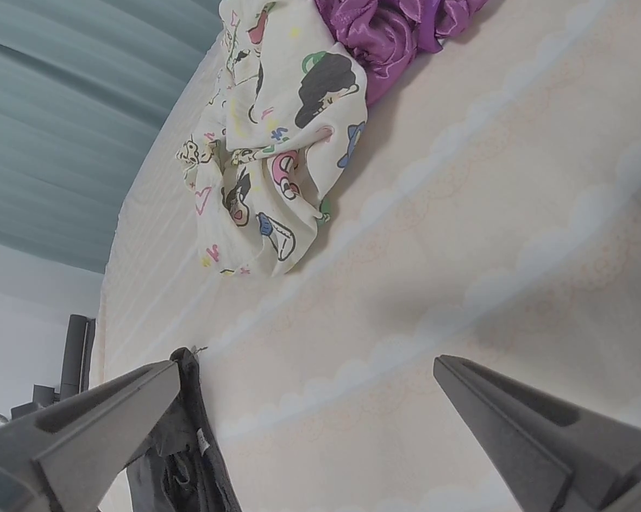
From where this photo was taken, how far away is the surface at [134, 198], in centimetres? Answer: Roughly 103.1 centimetres.
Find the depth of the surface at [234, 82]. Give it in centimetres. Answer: Roughly 24.7 centimetres.
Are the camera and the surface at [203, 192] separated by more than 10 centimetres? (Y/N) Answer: Y.
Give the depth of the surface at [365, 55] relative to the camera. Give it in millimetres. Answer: Roughly 160 millimetres.
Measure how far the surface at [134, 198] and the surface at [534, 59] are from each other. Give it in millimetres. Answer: Roughly 1302 millimetres.
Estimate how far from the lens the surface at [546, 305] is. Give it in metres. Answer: Roughly 0.098 metres.
